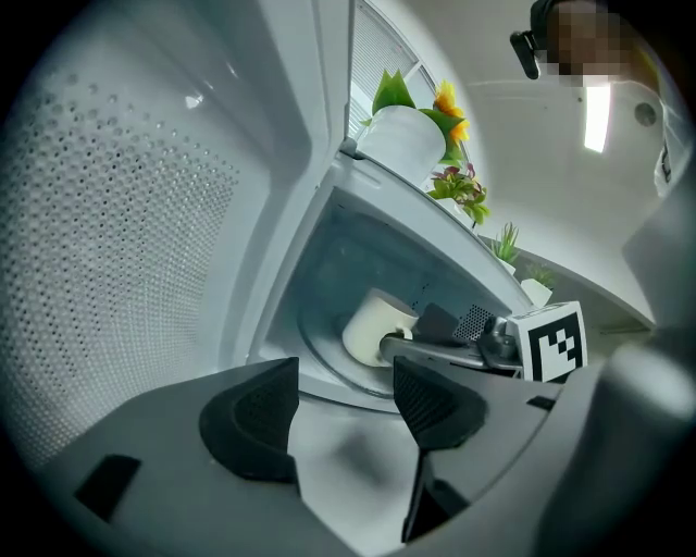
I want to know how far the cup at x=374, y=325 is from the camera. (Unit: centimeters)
roughly 20.9 centimeters

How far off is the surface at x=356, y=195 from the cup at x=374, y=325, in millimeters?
roughly 158 millimeters

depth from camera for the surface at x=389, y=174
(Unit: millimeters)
roughly 119 millimeters

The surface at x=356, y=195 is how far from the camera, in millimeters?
roughly 123 millimeters

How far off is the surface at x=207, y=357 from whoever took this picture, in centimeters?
roughly 7.4 centimeters

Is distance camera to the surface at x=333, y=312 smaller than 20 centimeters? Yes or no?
no

